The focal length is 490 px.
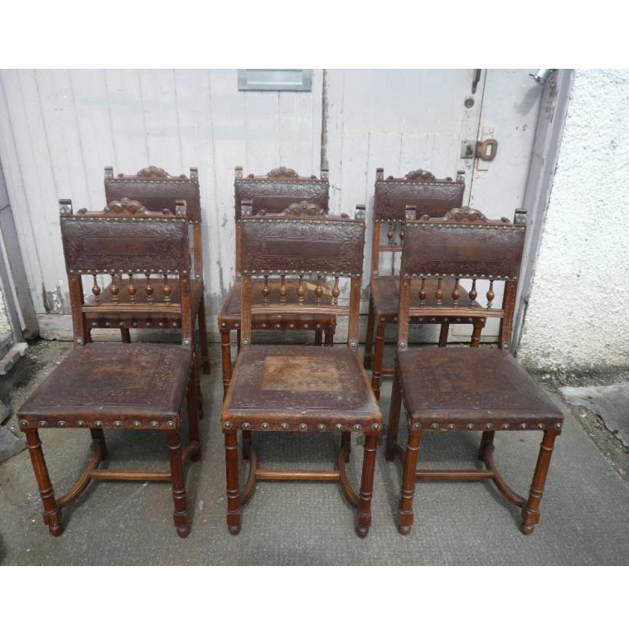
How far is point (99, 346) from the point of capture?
7.05ft

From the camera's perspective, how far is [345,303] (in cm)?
347

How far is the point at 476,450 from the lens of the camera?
2609 mm

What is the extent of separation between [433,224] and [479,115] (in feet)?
4.51

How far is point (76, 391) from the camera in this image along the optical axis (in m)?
1.84

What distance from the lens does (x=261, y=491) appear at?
2.27 meters

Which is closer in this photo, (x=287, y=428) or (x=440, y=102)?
(x=287, y=428)

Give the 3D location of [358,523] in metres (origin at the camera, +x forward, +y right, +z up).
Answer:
(2.03, 0.18, -0.86)

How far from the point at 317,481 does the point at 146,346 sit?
986mm

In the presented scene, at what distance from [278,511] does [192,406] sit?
624 millimetres

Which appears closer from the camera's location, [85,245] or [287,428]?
[287,428]

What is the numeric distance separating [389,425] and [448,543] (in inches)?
23.7

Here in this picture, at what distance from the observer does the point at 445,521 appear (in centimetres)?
214

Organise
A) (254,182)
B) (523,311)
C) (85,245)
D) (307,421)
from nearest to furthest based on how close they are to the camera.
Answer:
(307,421) < (85,245) < (254,182) < (523,311)

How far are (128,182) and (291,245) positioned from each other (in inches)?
48.8

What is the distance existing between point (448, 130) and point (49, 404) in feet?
8.77

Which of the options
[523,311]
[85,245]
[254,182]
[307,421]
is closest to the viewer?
[307,421]

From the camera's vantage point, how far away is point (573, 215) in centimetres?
296

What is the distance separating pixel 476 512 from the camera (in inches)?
86.2

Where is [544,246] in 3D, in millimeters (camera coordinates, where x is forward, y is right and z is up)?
(3026, 1413, 417)

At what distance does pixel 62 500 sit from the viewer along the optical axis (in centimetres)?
205

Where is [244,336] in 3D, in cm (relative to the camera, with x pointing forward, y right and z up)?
(219, -32, -10)

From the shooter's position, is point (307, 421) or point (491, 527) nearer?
point (307, 421)
